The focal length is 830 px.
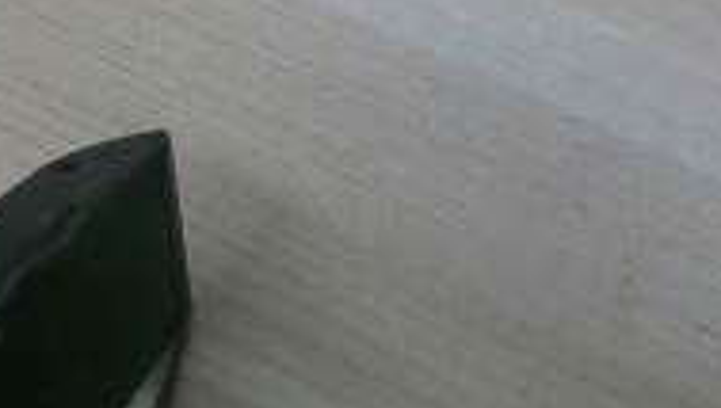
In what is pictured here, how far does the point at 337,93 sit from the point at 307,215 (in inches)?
0.67

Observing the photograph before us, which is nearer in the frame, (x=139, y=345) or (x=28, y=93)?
(x=139, y=345)

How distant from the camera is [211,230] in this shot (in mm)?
108

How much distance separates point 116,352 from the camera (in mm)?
78

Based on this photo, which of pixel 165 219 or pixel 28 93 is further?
pixel 28 93

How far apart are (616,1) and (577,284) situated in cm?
4.0

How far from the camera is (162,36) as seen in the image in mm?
119

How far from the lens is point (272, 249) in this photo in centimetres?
10.5

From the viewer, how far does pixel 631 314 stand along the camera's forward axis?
95mm

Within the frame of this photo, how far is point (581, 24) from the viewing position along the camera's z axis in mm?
109

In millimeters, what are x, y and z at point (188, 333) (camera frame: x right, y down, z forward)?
(-19, 15, 104)

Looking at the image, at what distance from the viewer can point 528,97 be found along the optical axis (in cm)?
10.7

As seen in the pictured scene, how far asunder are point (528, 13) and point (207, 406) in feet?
0.208

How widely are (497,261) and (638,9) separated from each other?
41 mm

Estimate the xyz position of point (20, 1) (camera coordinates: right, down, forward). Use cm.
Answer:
(-4.7, -2.9, 12.5)

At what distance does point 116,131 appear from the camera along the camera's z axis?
0.115m

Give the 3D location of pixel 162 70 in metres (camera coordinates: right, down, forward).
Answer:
(-0.026, -0.018, 0.117)

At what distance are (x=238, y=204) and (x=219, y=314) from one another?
1.4cm

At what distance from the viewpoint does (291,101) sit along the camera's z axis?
0.367ft

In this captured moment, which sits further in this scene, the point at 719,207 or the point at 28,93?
the point at 28,93
